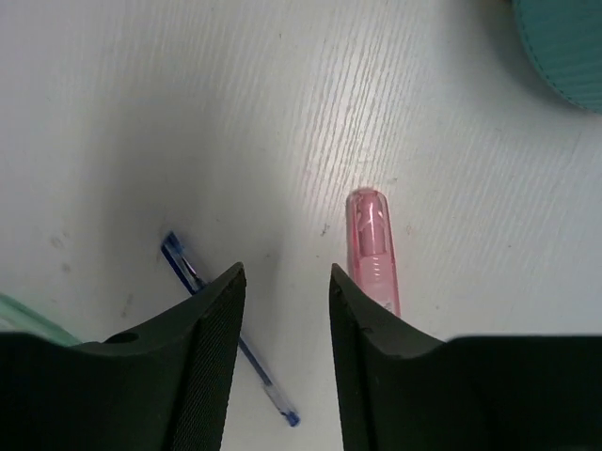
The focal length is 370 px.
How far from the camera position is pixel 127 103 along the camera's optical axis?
19.2cm

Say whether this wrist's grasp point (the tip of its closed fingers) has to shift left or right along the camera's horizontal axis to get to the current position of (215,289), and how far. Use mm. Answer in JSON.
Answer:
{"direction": "left", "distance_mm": 20}

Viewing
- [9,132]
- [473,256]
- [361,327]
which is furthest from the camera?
[473,256]

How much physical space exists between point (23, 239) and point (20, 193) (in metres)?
0.026

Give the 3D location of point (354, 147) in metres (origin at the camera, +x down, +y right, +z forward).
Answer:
(-0.047, 0.030, 0.208)

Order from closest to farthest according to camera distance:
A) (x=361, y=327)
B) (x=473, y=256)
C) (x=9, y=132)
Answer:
1. (x=361, y=327)
2. (x=9, y=132)
3. (x=473, y=256)

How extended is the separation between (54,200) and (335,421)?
22.3 cm

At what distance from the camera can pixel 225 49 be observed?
190 millimetres

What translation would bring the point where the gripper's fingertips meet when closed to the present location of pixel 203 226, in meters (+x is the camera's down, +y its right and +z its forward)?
(-0.019, -0.050, 0.062)

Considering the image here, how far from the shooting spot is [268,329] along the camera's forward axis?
0.230 m

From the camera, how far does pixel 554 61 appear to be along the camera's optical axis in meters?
0.174

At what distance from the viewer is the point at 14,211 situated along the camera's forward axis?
0.200 meters

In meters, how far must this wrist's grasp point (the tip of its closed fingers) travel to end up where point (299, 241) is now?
0.070

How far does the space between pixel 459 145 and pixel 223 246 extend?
14.9cm

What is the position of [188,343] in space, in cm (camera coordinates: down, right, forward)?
(2.3, -2.3, 7.7)

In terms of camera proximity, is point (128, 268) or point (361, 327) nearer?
point (361, 327)

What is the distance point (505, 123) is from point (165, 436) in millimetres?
227

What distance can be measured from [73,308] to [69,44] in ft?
0.475

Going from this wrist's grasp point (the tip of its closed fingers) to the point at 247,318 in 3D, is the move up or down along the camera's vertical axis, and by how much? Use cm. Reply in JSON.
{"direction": "down", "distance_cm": 3.8}

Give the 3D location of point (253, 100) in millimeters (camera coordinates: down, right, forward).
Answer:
(-70, -26, 197)

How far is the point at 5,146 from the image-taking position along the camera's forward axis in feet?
0.629

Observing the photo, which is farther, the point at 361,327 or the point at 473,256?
the point at 473,256

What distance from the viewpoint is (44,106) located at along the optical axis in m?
0.189

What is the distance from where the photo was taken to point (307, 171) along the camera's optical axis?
0.209 m

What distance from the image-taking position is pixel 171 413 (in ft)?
0.220

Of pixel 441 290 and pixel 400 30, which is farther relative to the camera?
pixel 441 290

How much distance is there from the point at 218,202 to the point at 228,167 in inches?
0.80
